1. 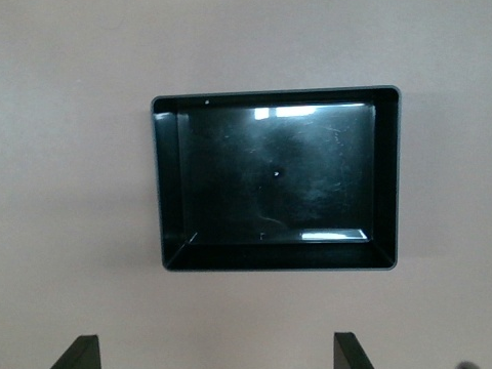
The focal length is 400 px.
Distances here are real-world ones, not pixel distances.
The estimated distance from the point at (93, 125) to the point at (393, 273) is 533 millimetres.
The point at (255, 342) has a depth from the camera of 665 millimetres.
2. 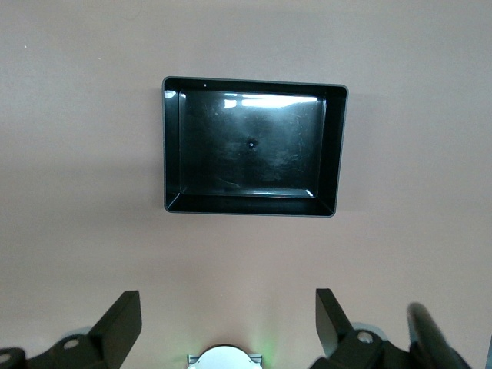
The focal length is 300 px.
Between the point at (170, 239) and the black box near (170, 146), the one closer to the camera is the black box near (170, 146).
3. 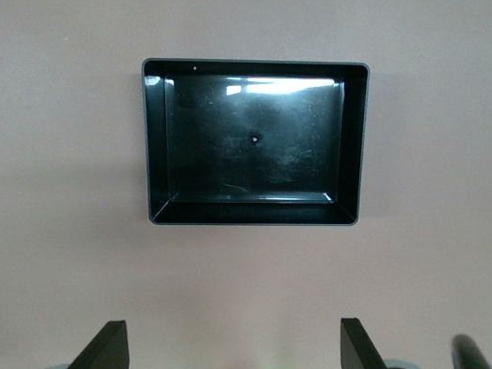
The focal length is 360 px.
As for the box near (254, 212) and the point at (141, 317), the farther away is the point at (141, 317).
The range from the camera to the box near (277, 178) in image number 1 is 623 millimetres.
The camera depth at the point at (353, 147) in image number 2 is 633 millimetres.
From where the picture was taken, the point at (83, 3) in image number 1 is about 610 millimetres away.
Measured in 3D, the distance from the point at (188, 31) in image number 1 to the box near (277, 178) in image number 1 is 262 millimetres.
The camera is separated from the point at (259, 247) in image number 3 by 666 millimetres.
